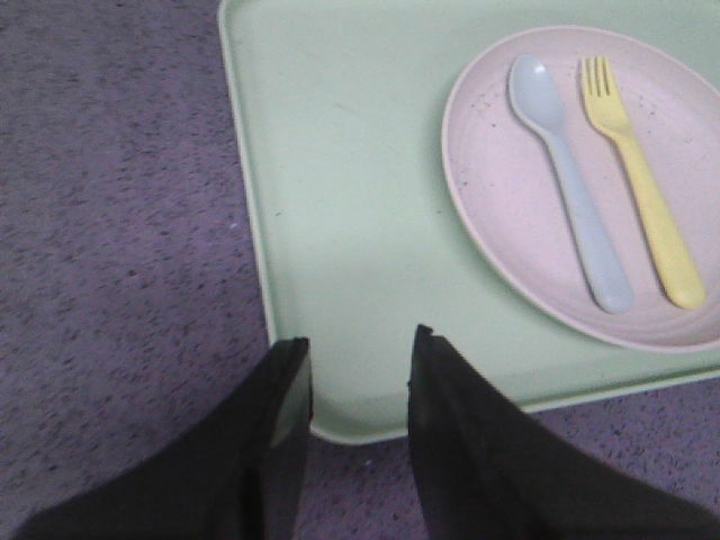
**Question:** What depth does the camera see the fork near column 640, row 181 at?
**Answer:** Maybe 32.1 centimeters.

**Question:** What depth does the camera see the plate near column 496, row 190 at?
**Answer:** Maybe 30.6 centimeters.

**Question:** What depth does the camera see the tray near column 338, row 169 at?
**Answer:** Maybe 29.7 centimeters.

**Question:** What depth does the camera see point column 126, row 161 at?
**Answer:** Maybe 27.7 centimeters.

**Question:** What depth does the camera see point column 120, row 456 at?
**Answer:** Maybe 22.5 centimeters.

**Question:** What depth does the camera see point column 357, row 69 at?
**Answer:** Maybe 32.5 centimeters.

